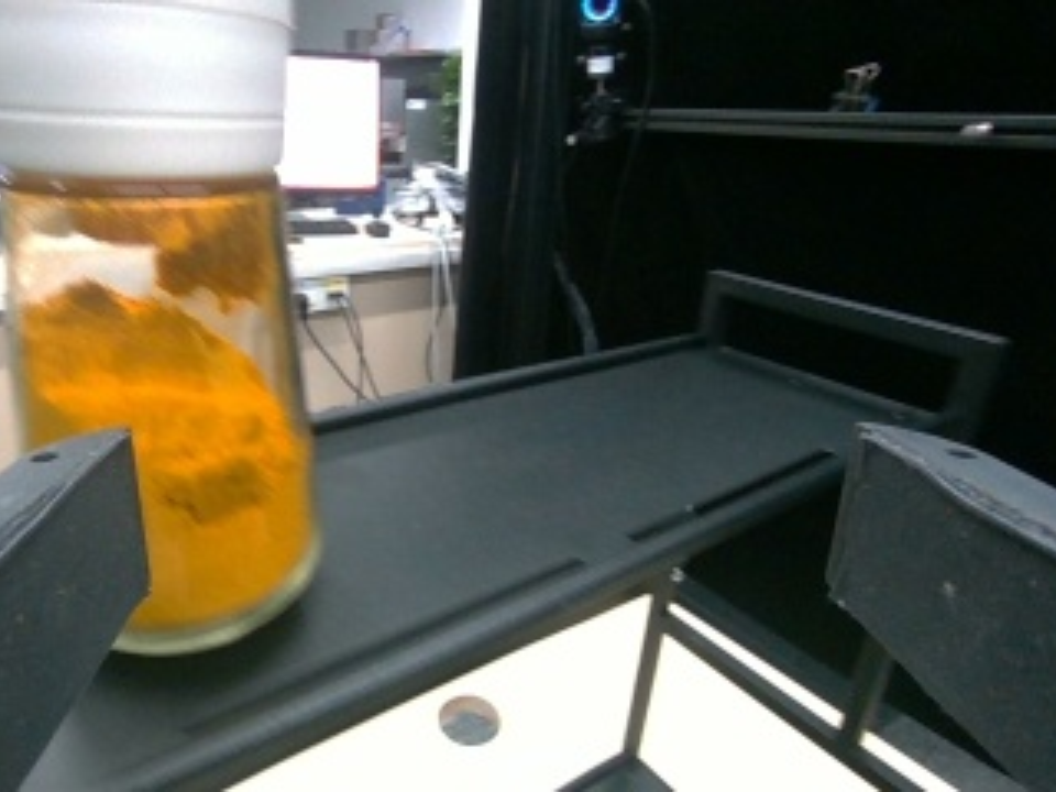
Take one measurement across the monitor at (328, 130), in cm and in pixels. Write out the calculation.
Physical span ~ 36.2 cm
Edges: (328, 57), (328, 202)
Span in the image = 202 - 57 = 145 px
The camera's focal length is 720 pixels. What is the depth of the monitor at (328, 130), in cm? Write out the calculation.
Distance = focal length * physical span / span in the image = 720 * 36.2 / 145 = 179.8 cm
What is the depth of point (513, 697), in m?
0.574
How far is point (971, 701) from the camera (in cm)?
7.4
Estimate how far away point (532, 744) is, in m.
0.533
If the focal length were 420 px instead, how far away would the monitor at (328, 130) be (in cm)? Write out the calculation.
Distance = focal length * physical span / span in the image = 420 * 36.2 / 145 = 104.9 cm
